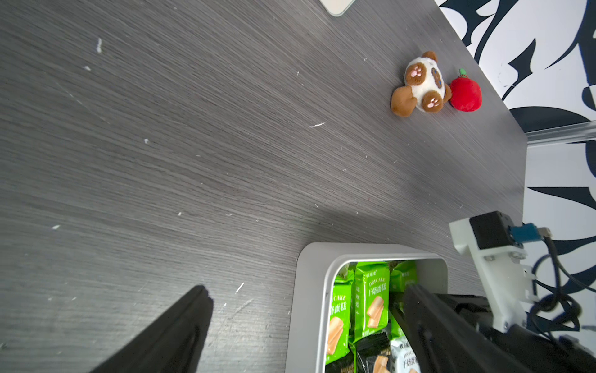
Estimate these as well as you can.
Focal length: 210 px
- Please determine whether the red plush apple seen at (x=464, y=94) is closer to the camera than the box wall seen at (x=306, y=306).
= Nope.
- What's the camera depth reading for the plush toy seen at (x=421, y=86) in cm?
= 29.9
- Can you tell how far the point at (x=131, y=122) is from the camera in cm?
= 15.6
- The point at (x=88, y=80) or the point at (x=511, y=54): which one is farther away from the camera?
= point at (x=511, y=54)
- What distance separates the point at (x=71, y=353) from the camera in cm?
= 13.5
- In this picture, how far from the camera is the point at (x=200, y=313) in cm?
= 9.3
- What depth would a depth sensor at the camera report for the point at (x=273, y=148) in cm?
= 21.2
